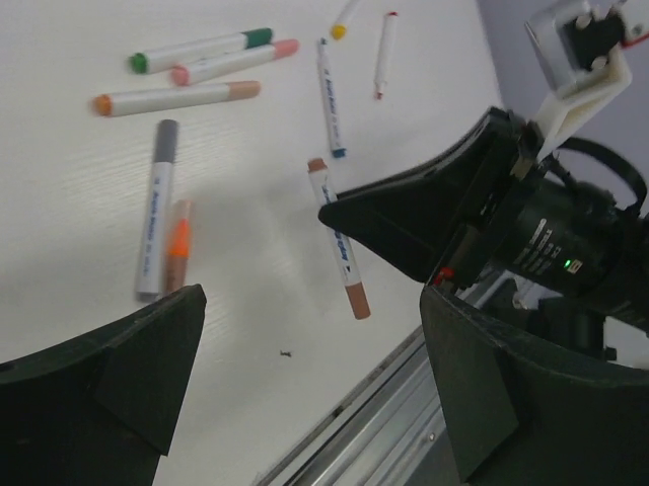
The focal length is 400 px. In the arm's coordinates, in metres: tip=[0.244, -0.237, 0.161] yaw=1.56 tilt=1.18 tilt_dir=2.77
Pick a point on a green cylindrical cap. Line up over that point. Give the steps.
Green cylindrical cap: pixel (260, 35)
Going straight down, the gripper lands at: (167, 300)
Gap right in the image ≈ 0.054 m
Gap up in the image ≈ 0.211 m
Image right, in the arm's axes = (cos(yaw), sin(yaw)) = (cos(1.56), sin(1.56)) = (0.011, 1.000)
Image up, in the arm's axes = (-sin(yaw), cos(yaw)) = (-1.000, 0.011)
Move = gap right · image right + gap up · image up = 0.054 · (0.011, 1.000) + 0.211 · (-1.000, 0.011) = (-0.210, 0.056) m
Goal = tip + move = (0.244, -0.237) + (-0.210, 0.056) = (0.034, -0.181) m
Distance to move = √((-0.210)² + 0.056²) = 0.217 m
Lined up already (within 0.02 m)? 0.217 ≥ 0.02, so no
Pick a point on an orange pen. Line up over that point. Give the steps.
Orange pen: pixel (181, 233)
Going straight down, the gripper lands at: (167, 300)
Gap right in the image ≈ 0.004 m
Gap up in the image ≈ 0.044 m
Image right, in the arm's axes = (cos(yaw), sin(yaw)) = (cos(1.56), sin(1.56)) = (0.011, 1.000)
Image up, in the arm's axes = (-sin(yaw), cos(yaw)) = (-1.000, 0.011)
Move = gap right · image right + gap up · image up = 0.004 · (0.011, 1.000) + 0.044 · (-1.000, 0.011) = (-0.044, 0.004) m
Goal = tip + move = (0.244, -0.237) + (-0.044, 0.004) = (0.200, -0.233) m
Distance to move = √((-0.044)² + 0.004²) = 0.044 m
Lined up already (within 0.02 m)? 0.044 ≥ 0.02, so no
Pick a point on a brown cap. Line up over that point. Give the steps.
Brown cap: pixel (357, 296)
Going straight down, the gripper lands at: (167, 300)
Gap right in the image ≈ 0.108 m
Gap up in the image ≈ 0.003 m
Image right, in the arm's axes = (cos(yaw), sin(yaw)) = (cos(1.56), sin(1.56)) = (0.011, 1.000)
Image up, in the arm's axes = (-sin(yaw), cos(yaw)) = (-1.000, 0.011)
Move = gap right · image right + gap up · image up = 0.108 · (0.011, 1.000) + 0.003 · (-1.000, 0.011) = (-0.002, 0.108) m
Goal = tip + move = (0.244, -0.237) + (-0.002, 0.108) = (0.242, -0.129) m
Distance to move = √((-0.002)² + 0.108²) = 0.108 m
Lined up already (within 0.02 m)? 0.108 ≥ 0.02, so no
